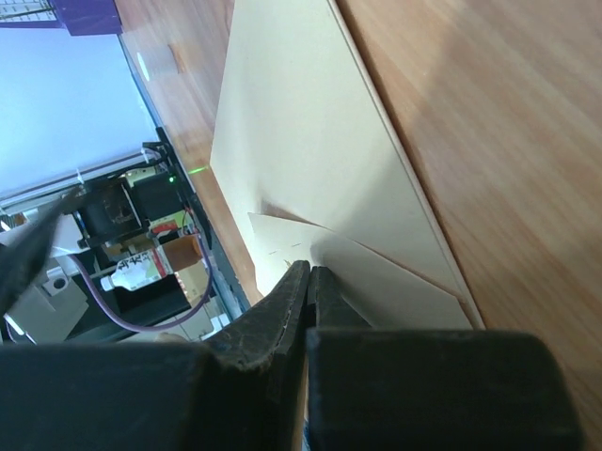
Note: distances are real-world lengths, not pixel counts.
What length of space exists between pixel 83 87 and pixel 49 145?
0.485 feet

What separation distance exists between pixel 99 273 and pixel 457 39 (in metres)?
0.999

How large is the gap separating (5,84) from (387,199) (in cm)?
80.2

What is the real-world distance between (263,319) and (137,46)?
0.487 metres

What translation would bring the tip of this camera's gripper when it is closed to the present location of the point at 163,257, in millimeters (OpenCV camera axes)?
(-327, 59, 828)

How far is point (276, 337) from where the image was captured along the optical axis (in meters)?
0.080

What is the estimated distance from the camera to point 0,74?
0.664m

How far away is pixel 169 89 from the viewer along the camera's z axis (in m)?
0.364

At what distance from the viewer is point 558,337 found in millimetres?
59

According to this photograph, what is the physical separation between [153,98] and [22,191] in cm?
49.7

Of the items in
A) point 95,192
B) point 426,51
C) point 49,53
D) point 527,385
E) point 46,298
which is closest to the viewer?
point 527,385

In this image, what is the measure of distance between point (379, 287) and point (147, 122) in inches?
34.47

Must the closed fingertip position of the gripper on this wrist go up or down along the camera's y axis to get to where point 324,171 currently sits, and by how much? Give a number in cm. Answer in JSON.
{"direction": "up", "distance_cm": 3.3}

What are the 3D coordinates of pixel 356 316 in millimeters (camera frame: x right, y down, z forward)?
(13, 21, 92)

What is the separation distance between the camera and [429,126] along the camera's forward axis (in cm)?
6.7

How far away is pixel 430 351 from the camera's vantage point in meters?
0.032

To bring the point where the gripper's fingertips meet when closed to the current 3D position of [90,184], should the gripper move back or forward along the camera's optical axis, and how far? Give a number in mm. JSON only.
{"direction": "forward", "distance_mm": 395}

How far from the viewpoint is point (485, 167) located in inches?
2.33

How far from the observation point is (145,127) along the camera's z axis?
888 mm

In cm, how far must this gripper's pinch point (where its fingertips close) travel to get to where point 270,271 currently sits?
7.8

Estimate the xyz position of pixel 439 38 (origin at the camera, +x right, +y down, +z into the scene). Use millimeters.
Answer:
(20, -27, 58)

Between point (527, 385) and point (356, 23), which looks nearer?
point (527, 385)

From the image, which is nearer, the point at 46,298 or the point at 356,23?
the point at 356,23

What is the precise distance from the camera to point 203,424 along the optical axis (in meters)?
0.039

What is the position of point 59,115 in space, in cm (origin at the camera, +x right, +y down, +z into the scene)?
(-44.4, -20.5, 77.0)

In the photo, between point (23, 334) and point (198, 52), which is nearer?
point (198, 52)

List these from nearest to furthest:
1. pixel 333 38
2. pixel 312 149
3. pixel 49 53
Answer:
pixel 333 38
pixel 312 149
pixel 49 53
